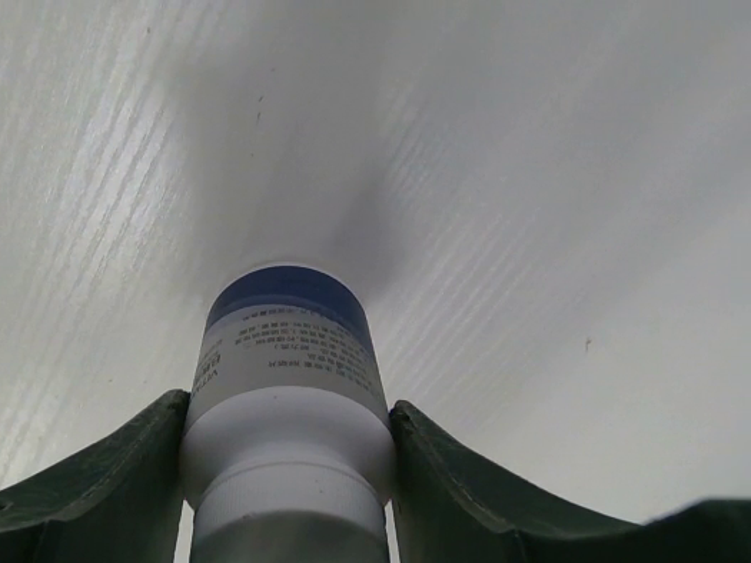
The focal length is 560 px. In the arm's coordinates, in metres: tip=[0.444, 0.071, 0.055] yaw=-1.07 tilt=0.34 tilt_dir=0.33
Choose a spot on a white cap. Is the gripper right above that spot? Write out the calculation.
White cap: at (288, 549)
Where the gripper would land: (287, 406)
Gap right in the image ≈ -0.002 m
Gap up in the image ≈ 0.007 m, after correcting for the viewing angle (in raw pixels, the point is below the landing spot)
Image right, in the arm's axes = (cos(yaw), sin(yaw)) = (cos(-1.07), sin(-1.07)) = (0.480, -0.877)
Image up, in the arm's axes = (-sin(yaw), cos(yaw)) = (0.877, 0.480)
Move = gap right · image right + gap up · image up = -0.002 · (0.480, -0.877) + 0.007 · (0.877, 0.480) = (0.005, 0.005) m
Goal = tip + move = (0.444, 0.071) + (0.005, 0.005) = (0.449, 0.076) m
Distance to move = √(0.005² + 0.005²) = 0.007 m
Lined up (within 0.02 m)? 0.007 < 0.02, so yes
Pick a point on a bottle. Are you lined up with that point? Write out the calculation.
Bottle: at (286, 353)
Where the gripper would land: (287, 406)
Gap right in the image ≈ -0.001 m
Gap up in the image ≈ 0.026 m
Image right, in the arm's axes = (cos(yaw), sin(yaw)) = (cos(-1.07), sin(-1.07)) = (0.480, -0.877)
Image up, in the arm's axes = (-sin(yaw), cos(yaw)) = (0.877, 0.480)
Move = gap right · image right + gap up · image up = -0.001 · (0.480, -0.877) + 0.026 · (0.877, 0.480) = (0.022, 0.013) m
Goal = tip + move = (0.444, 0.071) + (0.022, 0.013) = (0.466, 0.084) m
Distance to move = √(0.022² + 0.013²) = 0.026 m
Lined up (within 0.02 m)? 0.026 ≥ 0.02, so no
